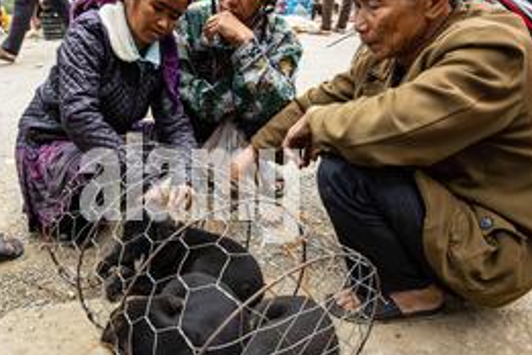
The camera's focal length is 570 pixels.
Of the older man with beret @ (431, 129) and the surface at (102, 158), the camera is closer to the older man with beret @ (431, 129).
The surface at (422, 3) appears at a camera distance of 3.8 ft.
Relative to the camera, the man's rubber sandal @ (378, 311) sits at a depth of 4.5 ft.
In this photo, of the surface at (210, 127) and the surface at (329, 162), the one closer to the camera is the surface at (329, 162).
